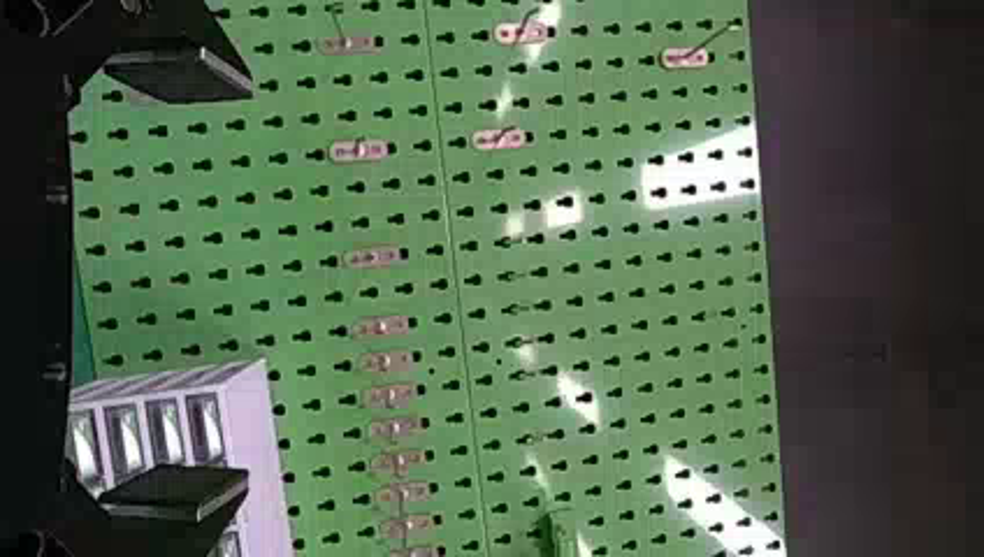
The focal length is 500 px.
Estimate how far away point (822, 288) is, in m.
1.86
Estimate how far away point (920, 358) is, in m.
1.93
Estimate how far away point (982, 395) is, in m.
1.98
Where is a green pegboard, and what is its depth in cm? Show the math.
Pixel: (579, 284)
Edge pixels: (85, 281), (765, 275)
Size in pixels = sqrt((765 - 85)**2 + (281 - 275)**2) = 680 px
True size ~ 99.7 cm
Distance from the camera = focal length * true size / size in pixels = 500 * 99.7 / 680 = 73.3 cm
